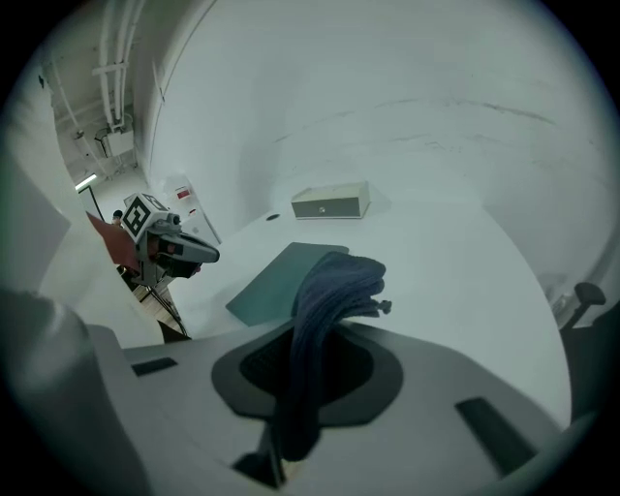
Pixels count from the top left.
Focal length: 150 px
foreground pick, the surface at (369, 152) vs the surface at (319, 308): The surface at (319, 308)
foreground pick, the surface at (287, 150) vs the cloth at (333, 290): The cloth at (333, 290)
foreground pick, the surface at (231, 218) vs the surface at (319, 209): The surface at (319, 209)
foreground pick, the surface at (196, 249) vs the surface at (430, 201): The surface at (196, 249)
